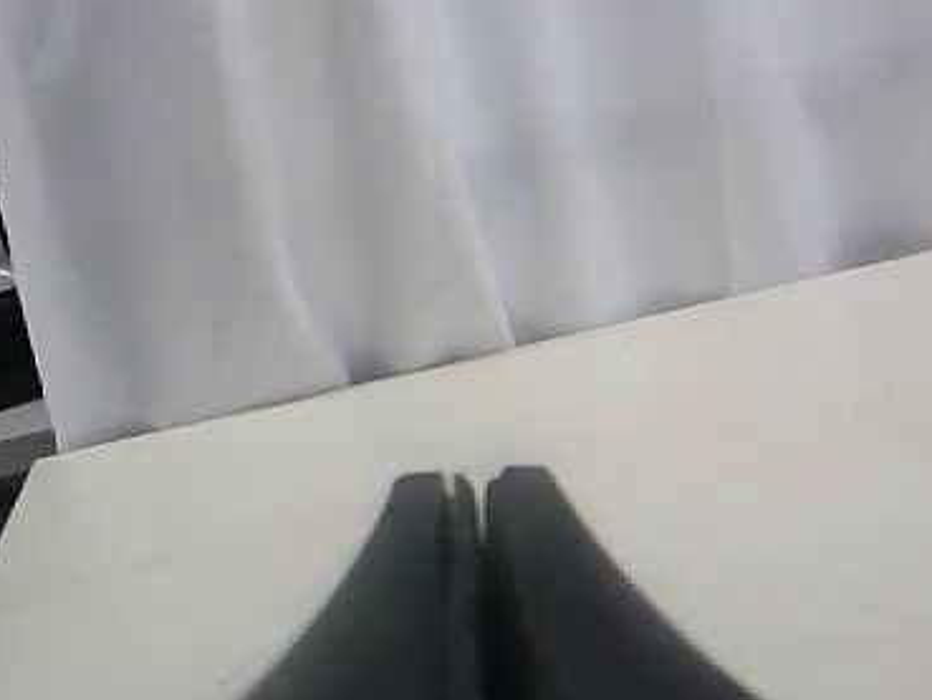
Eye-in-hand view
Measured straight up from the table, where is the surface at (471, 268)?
57mm
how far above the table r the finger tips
227mm
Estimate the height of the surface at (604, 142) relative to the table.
107mm
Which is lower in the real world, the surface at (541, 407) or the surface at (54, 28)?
The surface at (541, 407)
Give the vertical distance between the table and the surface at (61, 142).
176mm
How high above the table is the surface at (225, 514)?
0mm
